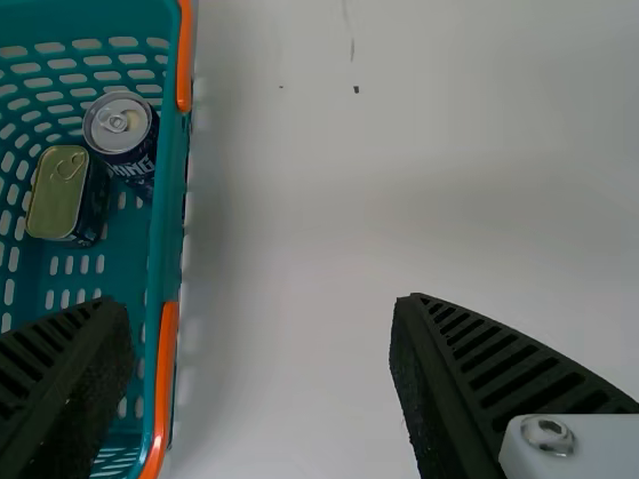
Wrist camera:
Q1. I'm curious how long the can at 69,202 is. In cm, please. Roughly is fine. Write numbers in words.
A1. Ten centimetres

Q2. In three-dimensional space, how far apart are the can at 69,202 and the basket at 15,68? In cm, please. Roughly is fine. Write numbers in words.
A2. Thirteen centimetres

